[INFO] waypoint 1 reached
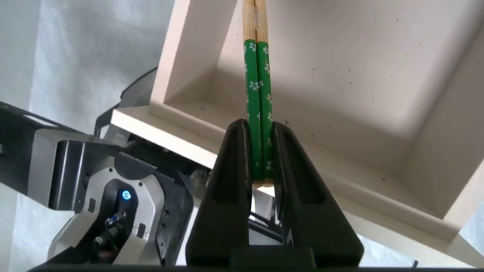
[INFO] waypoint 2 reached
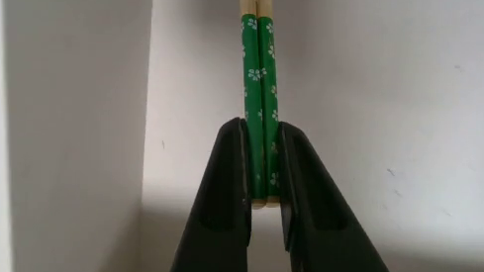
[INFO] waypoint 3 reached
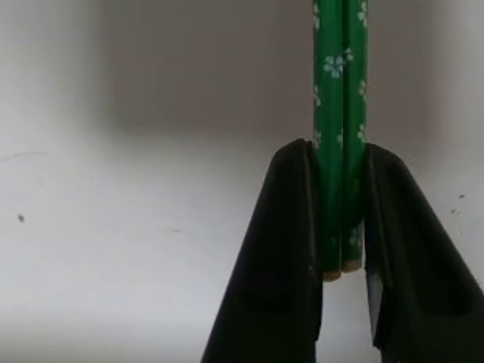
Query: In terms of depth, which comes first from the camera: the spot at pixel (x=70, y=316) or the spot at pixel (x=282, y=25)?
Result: The spot at pixel (x=282, y=25) is closer.
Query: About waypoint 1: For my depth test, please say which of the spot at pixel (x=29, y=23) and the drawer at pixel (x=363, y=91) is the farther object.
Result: That would be the spot at pixel (x=29, y=23).
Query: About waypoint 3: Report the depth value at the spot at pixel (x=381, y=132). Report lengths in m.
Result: 0.148 m from the camera.
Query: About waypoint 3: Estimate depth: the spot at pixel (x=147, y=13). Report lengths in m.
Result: The spot at pixel (x=147, y=13) sits about 0.142 m away.
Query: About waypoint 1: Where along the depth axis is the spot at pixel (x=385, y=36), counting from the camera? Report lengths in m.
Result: It's 0.350 m away.
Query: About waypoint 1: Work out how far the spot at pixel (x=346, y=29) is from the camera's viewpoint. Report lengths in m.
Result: About 0.361 m from the camera.
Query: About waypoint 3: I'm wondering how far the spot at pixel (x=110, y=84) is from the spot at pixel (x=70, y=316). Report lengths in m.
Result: Estimated: 0.079 m.
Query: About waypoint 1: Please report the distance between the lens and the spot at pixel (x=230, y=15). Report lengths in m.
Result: I'd estimate 0.379 m.
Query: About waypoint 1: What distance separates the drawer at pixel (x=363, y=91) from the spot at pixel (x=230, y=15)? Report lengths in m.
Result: About 0.232 m.
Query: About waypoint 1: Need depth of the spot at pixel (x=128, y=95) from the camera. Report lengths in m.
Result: 0.620 m or so.
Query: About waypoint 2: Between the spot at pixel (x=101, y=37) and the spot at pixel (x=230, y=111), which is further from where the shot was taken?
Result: I'd go with the spot at pixel (x=230, y=111).
